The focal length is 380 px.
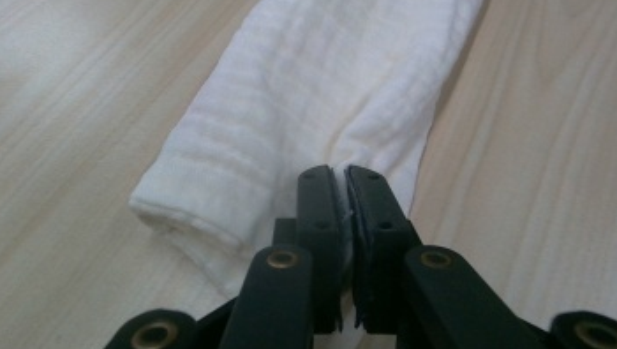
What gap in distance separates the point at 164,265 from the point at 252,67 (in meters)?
0.069

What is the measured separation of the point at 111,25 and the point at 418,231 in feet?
0.476

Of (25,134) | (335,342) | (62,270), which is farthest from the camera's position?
(25,134)

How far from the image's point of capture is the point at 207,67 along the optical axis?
0.146m

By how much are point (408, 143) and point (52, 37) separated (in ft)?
0.481

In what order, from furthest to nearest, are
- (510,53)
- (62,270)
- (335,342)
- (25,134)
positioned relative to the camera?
(510,53)
(25,134)
(62,270)
(335,342)

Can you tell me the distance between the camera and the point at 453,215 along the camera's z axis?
0.122 metres

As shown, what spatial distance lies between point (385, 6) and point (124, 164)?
0.412 ft

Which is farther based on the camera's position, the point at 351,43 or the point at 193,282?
the point at 351,43

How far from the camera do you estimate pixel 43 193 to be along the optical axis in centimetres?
12.3

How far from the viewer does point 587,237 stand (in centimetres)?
12.0

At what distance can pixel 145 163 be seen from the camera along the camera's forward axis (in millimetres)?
128

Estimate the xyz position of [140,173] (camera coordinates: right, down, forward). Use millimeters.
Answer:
(-56, 0, 126)

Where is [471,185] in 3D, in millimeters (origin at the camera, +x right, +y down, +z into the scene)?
(53, 4, 126)

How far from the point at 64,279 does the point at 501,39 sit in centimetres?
17.9

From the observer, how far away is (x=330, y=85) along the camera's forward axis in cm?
13.3

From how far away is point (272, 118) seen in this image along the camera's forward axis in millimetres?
116

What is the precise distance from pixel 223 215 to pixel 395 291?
4.4 centimetres

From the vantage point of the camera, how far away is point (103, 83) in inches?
5.62

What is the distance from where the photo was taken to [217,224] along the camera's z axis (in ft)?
0.303

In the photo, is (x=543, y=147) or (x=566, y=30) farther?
(x=566, y=30)

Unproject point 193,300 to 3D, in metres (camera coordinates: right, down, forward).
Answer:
(-0.028, 0.031, 0.092)

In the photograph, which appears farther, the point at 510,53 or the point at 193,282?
the point at 510,53
